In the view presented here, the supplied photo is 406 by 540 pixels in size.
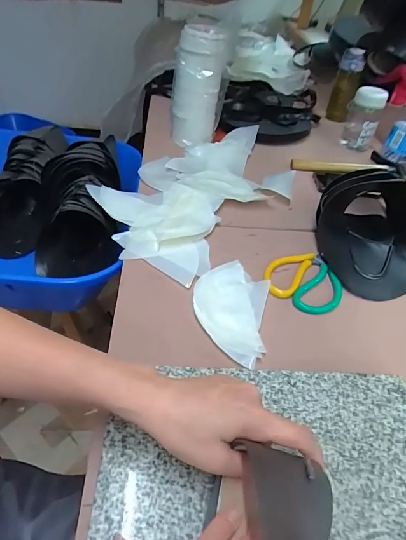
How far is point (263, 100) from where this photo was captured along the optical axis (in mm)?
948

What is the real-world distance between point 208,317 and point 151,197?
0.929 feet

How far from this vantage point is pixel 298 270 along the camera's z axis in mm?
521

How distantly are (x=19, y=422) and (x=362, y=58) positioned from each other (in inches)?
50.81

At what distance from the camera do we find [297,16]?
148.7cm

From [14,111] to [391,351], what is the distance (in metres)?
2.49

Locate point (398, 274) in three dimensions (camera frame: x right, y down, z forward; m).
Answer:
(0.287, 0.006, 0.531)

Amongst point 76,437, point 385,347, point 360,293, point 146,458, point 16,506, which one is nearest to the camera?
point 146,458

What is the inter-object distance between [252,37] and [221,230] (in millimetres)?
1228

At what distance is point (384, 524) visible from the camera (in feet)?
0.91

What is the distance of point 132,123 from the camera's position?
4.012 ft

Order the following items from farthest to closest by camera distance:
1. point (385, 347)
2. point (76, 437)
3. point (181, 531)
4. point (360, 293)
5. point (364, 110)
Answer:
point (76, 437) > point (364, 110) > point (360, 293) > point (385, 347) > point (181, 531)

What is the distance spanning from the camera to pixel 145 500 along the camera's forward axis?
273 millimetres

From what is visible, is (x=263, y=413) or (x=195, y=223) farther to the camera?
(x=195, y=223)

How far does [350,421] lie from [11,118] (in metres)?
2.60

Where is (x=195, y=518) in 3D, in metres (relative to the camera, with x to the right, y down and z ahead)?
(-0.005, 0.185, 0.268)

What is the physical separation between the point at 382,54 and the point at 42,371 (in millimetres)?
982

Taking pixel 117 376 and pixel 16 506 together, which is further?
pixel 16 506

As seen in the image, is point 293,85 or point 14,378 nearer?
point 14,378

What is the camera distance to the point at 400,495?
0.29 m

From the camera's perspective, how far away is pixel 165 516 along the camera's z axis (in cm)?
26.7

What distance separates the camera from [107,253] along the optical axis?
74.5 centimetres

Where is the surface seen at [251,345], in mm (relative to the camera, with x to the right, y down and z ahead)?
(55, 87, 410)
